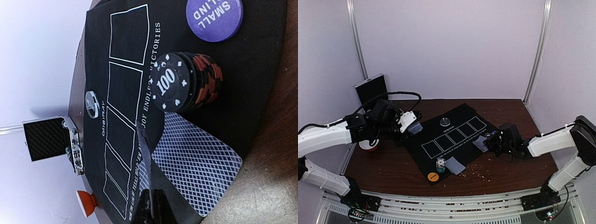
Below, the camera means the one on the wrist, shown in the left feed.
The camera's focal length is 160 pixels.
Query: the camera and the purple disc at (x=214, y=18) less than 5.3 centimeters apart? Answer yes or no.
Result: No.
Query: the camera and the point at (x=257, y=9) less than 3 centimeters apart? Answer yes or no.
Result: No.
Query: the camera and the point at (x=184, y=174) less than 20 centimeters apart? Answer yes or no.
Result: Yes.
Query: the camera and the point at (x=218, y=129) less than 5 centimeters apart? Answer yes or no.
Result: No.
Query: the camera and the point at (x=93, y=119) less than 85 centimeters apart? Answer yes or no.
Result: Yes.
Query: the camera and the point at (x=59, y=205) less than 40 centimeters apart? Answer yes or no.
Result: No.
